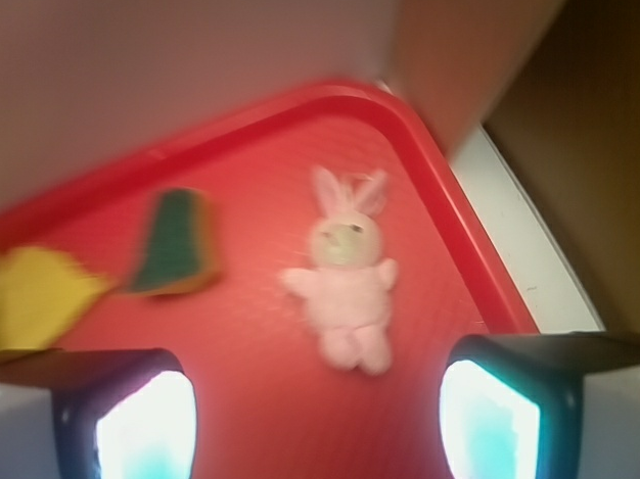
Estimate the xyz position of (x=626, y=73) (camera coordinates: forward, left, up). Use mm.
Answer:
(123, -123, 67)

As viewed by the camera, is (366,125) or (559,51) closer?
(559,51)

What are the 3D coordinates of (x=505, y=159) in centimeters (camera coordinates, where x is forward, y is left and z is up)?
(20.9, -11.6, 5.0)

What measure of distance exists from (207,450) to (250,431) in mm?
25

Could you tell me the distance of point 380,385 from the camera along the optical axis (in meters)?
0.172

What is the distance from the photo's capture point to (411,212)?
198mm

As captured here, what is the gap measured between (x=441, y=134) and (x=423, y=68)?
0.037 metres

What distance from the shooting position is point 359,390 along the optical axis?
17.1cm

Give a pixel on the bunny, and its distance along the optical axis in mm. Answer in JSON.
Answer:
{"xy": [347, 280], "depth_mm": 156}

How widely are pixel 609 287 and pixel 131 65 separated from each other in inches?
10.74

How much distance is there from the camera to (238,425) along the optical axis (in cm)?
16.6

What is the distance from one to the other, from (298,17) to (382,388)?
195 millimetres

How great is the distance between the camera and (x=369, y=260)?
0.529ft

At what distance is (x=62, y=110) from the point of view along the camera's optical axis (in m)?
0.157

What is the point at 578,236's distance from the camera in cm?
18.3

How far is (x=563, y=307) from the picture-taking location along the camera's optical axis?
0.608 ft

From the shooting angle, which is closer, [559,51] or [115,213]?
[559,51]
